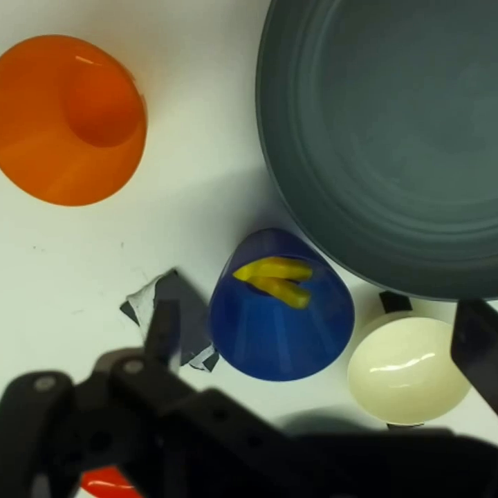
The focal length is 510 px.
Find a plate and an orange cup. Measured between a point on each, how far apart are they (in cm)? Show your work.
Plate: pixel (428, 152), depth ≈ 30.9 cm
Orange cup: pixel (48, 146), depth ≈ 28.8 cm
Gap across the image ≈ 22.5 cm
Depth gap = 30.9 − 28.8 = 2.1 cm
Distance = √(gap across the image² + depth gap²) = √(22.5² + 2.1²) = 22.6 cm
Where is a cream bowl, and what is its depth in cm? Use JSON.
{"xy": [407, 374], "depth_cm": 35.4}
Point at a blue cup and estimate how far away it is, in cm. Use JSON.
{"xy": [282, 339], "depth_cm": 30.6}
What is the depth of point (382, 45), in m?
0.29
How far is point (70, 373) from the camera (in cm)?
38.3
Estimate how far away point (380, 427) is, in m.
0.39
